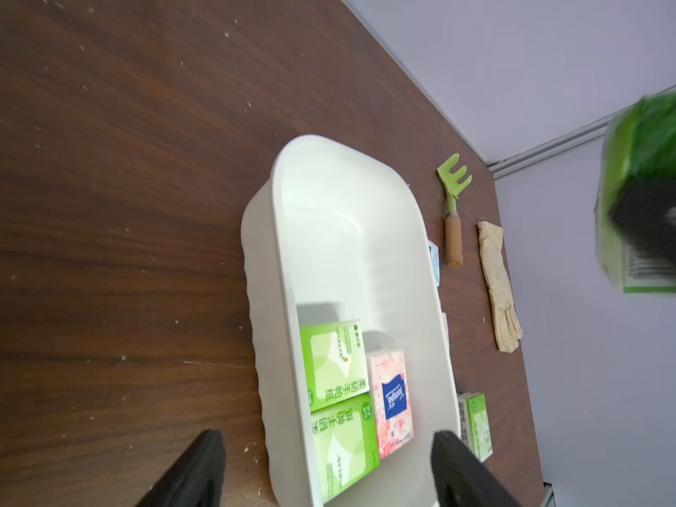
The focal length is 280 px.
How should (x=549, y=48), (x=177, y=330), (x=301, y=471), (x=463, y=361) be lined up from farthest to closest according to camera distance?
(x=549, y=48) → (x=463, y=361) → (x=177, y=330) → (x=301, y=471)

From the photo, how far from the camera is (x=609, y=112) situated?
64.3cm

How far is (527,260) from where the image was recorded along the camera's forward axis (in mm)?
704

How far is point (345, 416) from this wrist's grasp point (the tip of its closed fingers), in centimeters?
11.2

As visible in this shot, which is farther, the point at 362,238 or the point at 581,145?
the point at 581,145

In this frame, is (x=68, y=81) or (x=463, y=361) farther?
(x=463, y=361)

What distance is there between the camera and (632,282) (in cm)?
12.4

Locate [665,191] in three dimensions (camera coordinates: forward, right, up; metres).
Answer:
(0.108, 0.121, 0.022)

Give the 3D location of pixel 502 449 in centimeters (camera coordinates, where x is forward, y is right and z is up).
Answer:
(46.2, 27.6, -30.7)

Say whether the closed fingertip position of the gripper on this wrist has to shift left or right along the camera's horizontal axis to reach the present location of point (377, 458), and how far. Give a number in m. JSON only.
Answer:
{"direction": "right", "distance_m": 0.030}

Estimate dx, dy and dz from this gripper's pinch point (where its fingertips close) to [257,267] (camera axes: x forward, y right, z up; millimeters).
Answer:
(87, -49, 47)

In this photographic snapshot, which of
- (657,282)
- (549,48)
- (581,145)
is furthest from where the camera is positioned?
(581,145)

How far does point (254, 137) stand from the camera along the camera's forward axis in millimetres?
235

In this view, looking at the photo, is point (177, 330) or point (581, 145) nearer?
point (177, 330)

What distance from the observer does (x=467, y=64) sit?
1.686 feet

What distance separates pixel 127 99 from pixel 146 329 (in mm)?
129

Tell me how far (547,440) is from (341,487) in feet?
2.205

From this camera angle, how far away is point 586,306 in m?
0.617

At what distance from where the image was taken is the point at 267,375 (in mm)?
173

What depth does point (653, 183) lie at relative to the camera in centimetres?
11.0

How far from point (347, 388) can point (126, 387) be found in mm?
132

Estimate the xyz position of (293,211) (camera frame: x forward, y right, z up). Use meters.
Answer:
(0.235, -0.036, 0.032)

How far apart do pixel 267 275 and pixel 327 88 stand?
0.241 meters

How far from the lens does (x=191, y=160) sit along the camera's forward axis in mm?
192

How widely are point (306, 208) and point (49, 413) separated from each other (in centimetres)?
19.0

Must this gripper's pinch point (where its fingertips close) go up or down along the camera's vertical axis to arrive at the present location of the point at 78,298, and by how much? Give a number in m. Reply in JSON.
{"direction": "up", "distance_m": 0.035}

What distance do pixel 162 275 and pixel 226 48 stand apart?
18.0 centimetres
